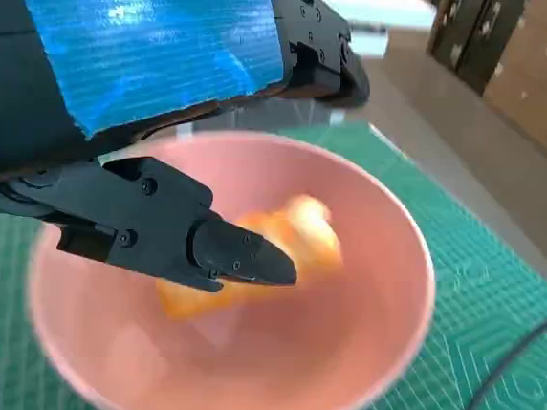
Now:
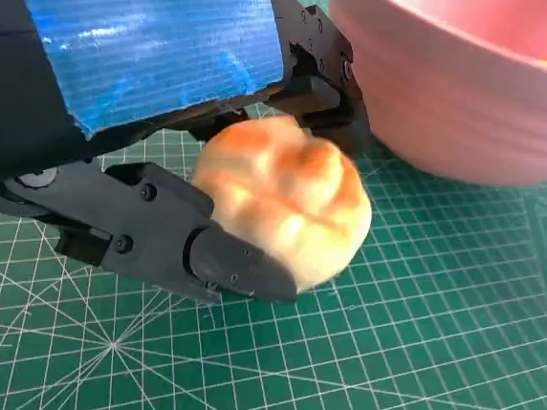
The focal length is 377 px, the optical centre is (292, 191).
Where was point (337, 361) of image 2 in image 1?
out of view
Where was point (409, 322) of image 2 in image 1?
out of view
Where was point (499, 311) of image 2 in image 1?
out of view
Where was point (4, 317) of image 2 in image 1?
out of view
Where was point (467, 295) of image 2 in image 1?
out of view
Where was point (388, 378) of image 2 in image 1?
out of view
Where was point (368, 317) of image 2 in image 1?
out of view
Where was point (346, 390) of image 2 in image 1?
out of view
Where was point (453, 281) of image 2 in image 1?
out of view
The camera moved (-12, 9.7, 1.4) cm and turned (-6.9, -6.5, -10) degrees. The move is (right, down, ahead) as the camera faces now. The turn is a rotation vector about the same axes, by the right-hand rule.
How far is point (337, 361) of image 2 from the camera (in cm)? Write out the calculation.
In image 1: out of view, so can't triangulate
Estimated depth ≈ 13.6 cm
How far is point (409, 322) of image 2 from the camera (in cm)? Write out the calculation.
In image 1: out of view, so can't triangulate
Estimated depth ≈ 15.3 cm
